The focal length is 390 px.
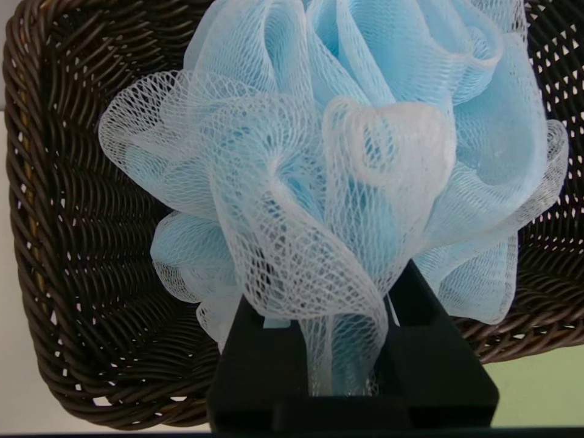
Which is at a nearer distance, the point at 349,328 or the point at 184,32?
the point at 349,328

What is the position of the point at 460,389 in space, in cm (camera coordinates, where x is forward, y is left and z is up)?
(8.7, -3.8, -3.8)

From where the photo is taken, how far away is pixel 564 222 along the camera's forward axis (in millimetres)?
232

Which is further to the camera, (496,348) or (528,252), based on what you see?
(528,252)

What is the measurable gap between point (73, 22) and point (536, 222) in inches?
11.46

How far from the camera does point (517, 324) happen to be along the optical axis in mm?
166

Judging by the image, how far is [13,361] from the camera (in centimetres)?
24.9

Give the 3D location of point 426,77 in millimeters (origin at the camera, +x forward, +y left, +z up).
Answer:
(125, -43, 45)

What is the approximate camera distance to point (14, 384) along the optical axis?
24.6 cm

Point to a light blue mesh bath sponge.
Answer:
(342, 152)

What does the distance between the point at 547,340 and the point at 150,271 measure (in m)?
0.203

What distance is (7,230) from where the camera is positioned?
0.874 feet

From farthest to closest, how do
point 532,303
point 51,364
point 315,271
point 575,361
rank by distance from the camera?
point 575,361 → point 532,303 → point 51,364 → point 315,271

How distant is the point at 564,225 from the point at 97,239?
10.36 inches

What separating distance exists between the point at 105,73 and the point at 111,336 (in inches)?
5.55

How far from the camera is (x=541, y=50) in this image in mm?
234

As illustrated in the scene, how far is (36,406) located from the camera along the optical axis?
0.244 metres

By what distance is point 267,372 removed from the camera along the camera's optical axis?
0.091 meters
